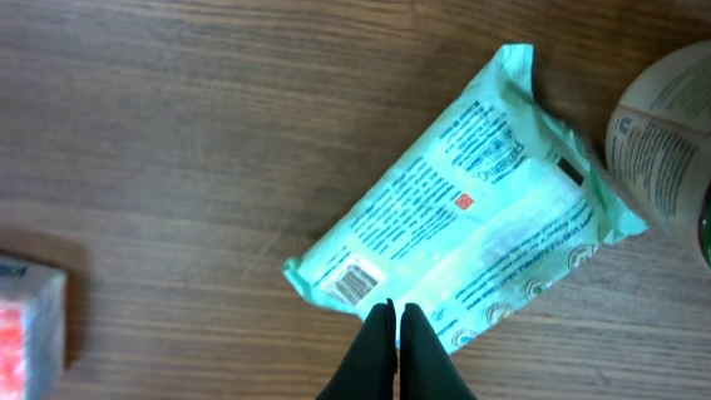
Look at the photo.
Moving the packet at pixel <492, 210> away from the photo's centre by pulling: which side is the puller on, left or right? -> right
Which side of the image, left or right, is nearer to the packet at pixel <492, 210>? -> right
